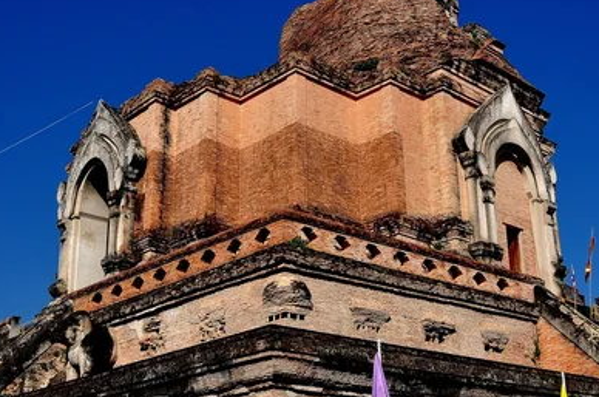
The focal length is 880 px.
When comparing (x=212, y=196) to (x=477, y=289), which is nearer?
(x=477, y=289)

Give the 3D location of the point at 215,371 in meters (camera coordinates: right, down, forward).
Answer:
(-1.01, 2.08, 10.61)

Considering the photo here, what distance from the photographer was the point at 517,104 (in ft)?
66.3

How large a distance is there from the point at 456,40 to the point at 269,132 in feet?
18.9

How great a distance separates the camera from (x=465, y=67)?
20151 millimetres

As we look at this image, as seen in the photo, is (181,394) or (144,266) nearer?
(181,394)

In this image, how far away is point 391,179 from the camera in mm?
17802

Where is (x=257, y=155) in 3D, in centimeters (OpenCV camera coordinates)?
(-90, -92, 1867)

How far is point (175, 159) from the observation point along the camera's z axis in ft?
64.0

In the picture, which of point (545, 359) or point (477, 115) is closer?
point (545, 359)

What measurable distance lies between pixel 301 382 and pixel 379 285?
154 inches

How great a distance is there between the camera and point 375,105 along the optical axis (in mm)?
18732

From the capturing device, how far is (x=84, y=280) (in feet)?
66.0

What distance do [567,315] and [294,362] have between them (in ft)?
24.6

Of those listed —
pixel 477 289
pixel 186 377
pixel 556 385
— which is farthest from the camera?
pixel 477 289

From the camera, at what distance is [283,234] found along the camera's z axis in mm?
13417

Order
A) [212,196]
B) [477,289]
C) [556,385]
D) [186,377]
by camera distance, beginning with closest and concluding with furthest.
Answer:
[186,377]
[556,385]
[477,289]
[212,196]

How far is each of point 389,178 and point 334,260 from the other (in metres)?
4.89

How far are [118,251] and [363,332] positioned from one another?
710 cm

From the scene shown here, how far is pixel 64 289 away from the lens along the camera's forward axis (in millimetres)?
19850

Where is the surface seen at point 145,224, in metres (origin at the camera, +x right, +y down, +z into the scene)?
(-3.27, 0.56, 18.85)

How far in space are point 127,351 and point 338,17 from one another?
11.8 metres

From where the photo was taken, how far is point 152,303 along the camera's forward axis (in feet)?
48.6
